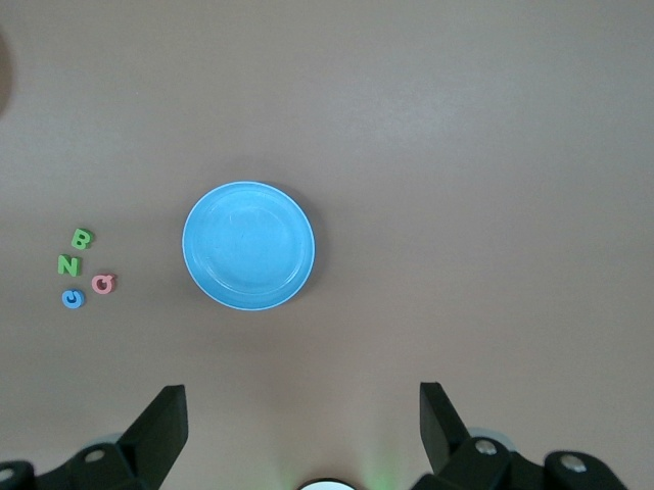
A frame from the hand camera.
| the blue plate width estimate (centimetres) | 20 |
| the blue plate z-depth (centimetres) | 61 |
